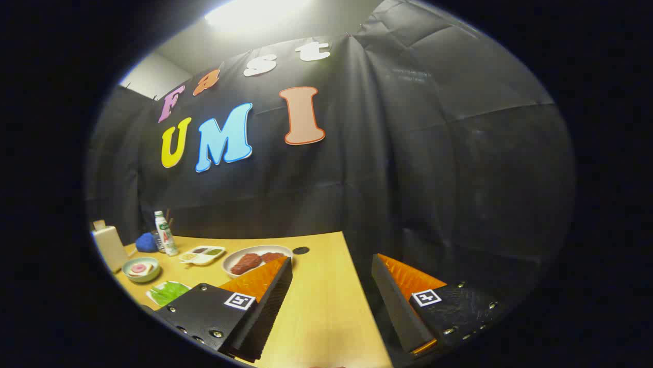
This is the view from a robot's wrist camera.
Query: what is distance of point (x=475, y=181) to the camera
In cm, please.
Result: Approximately 36.2 centimetres.
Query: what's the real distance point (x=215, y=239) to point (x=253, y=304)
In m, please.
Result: Approximately 0.797 metres.
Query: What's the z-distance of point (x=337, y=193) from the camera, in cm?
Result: Approximately 62.2 centimetres.
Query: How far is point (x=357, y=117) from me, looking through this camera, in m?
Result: Approximately 0.575 metres.
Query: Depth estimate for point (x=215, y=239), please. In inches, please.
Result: Approximately 25.2 inches.
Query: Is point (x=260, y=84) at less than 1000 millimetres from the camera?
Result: Yes.
